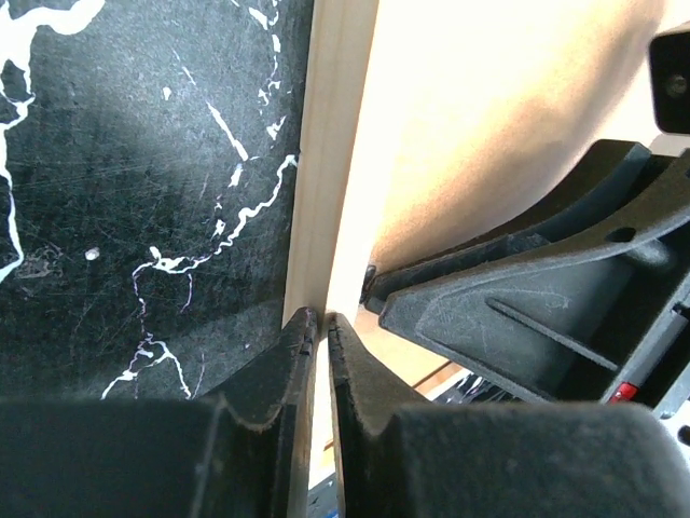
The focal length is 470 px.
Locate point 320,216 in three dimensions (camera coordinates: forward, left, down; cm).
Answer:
(13.0, 0.7, -1.2)

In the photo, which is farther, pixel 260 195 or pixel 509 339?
pixel 509 339

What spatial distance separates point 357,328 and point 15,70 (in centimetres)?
13.6

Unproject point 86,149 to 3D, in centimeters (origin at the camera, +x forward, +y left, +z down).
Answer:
(8.8, 5.0, -2.1)

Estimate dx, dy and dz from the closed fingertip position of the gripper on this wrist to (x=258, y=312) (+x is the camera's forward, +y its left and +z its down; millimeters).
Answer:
(4, 21, -2)

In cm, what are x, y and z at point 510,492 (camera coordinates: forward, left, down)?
(3.0, -1.1, 1.5)

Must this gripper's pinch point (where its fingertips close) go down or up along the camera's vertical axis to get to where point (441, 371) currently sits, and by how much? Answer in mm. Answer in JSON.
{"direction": "down", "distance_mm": 44}

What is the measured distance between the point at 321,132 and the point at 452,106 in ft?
0.174

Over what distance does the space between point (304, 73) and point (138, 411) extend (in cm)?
9.7

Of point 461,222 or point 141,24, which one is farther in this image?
point 461,222

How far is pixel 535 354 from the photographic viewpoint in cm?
16.5

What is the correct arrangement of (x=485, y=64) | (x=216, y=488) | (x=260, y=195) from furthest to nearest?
1. (x=485, y=64)
2. (x=260, y=195)
3. (x=216, y=488)

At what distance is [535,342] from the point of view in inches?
6.44

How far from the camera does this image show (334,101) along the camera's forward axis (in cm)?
11.2

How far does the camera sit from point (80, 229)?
0.315 feet

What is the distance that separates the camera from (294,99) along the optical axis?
11.4 cm

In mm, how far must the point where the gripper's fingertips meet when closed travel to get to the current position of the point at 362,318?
36

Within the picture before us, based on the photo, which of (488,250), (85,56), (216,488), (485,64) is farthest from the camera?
(488,250)

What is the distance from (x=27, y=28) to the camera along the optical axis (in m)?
0.072

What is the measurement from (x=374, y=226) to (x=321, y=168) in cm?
2.5

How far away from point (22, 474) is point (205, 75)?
0.277ft

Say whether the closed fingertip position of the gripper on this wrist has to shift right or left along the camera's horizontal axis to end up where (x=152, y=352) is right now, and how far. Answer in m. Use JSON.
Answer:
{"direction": "left", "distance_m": 0.047}

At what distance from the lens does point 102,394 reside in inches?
5.05

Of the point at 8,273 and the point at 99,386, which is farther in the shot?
the point at 99,386

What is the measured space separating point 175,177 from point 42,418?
8.0 cm

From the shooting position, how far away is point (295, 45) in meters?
0.106

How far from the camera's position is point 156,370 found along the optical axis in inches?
5.39
